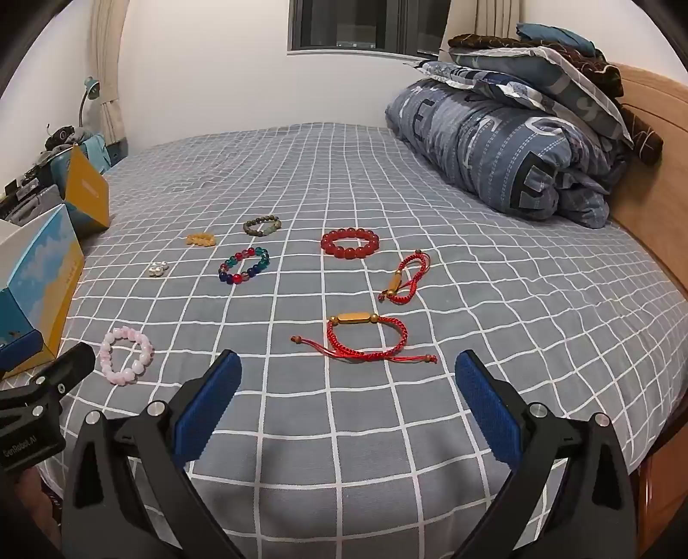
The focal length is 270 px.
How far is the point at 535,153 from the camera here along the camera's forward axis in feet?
1.147

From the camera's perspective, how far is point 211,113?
0.950 meters

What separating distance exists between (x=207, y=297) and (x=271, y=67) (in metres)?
1.165

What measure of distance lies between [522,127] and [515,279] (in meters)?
0.329

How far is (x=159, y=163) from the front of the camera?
31.94 inches

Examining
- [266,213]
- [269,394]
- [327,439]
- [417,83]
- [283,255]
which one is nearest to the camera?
[327,439]

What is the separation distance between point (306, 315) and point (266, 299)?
0.158 ft

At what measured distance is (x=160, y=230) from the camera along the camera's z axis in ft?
1.265

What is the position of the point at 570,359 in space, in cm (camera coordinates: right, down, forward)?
(21.6, 7.9, 18.5)

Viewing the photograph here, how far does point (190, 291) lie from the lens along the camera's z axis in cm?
25.8

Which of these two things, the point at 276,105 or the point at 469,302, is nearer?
the point at 469,302

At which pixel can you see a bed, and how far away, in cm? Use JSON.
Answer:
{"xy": [429, 206], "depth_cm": 48.4}

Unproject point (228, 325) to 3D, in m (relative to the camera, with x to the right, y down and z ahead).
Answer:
(-0.116, 0.044, 0.228)

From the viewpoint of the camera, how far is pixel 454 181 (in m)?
0.640

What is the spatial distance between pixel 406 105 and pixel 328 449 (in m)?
1.028

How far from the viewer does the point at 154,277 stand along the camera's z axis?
0.894ft

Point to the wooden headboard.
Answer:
(649,197)

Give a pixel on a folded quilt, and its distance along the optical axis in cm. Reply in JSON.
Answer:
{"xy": [494, 146], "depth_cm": 42.6}

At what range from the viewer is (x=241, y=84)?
893mm

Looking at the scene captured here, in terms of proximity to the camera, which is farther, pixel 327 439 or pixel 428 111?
pixel 428 111
